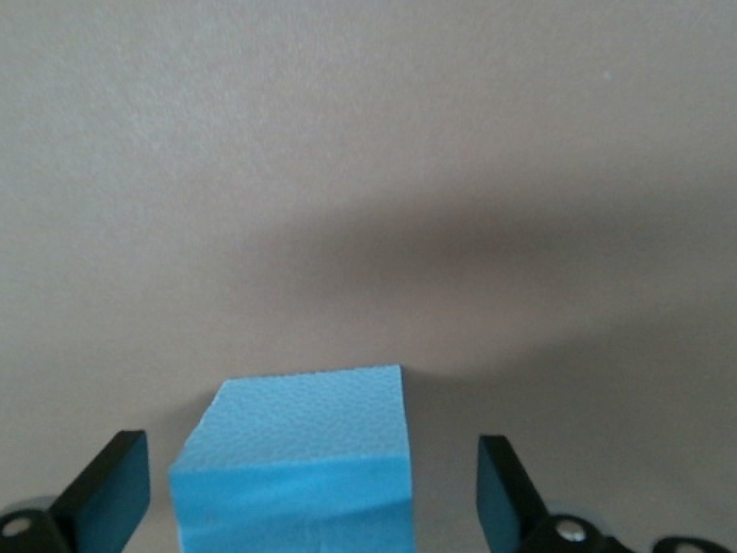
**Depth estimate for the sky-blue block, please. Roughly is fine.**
13 cm

